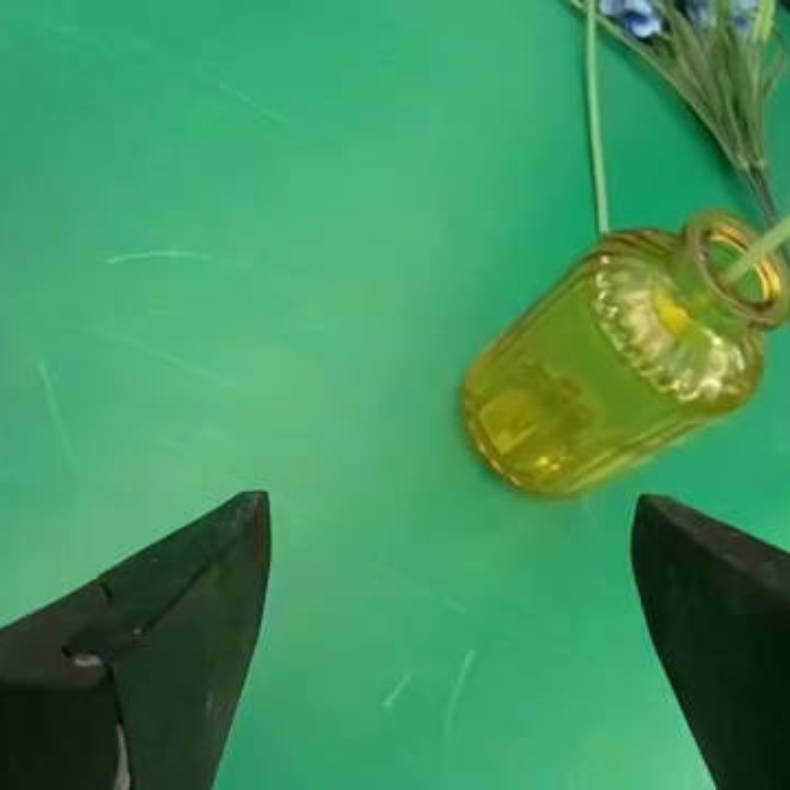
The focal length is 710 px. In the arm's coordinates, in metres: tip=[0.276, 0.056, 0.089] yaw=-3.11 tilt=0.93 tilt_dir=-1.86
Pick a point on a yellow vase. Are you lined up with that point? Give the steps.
Yellow vase: pixel (611, 360)
Where the gripper would land if lowered straight down: (258, 642)
Error right in the picture ≈ 0.070 m
Error up in the picture ≈ 0.064 m
Picture right, in the arm's axes = (cos(yaw), sin(yaw)) = (cos(-3.11), sin(-3.11)) = (-1.000, -0.032)
Picture up, in the arm's axes = (-sin(yaw), cos(yaw)) = (0.032, -1.000)
Move = error right × picture right + error up × picture up = 0.070 × (-1.000, -0.032) + 0.064 × (0.032, -1.000) = (-0.068, -0.066) m
Target = tip + move = (0.276, 0.056) + (-0.068, -0.066) = (0.208, -0.010) m
Distance to move = √((-0.068)² + (-0.066)²) = 0.095 m
Lined up (within 0.02 m)? 0.095 ≥ 0.02, so no
